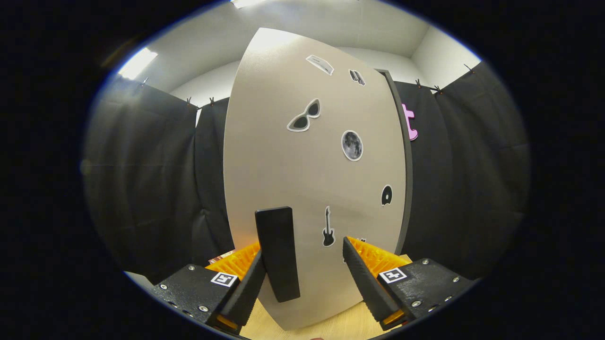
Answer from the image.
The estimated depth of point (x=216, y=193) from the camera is 938 mm.
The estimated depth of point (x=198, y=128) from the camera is 973 mm.
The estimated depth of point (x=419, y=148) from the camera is 757 mm.
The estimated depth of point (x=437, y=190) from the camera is 719 mm.
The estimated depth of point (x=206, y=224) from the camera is 894 mm.
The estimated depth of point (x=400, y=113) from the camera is 297 mm.
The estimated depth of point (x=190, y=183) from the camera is 876 mm.
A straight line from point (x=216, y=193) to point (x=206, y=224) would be 281 mm long.
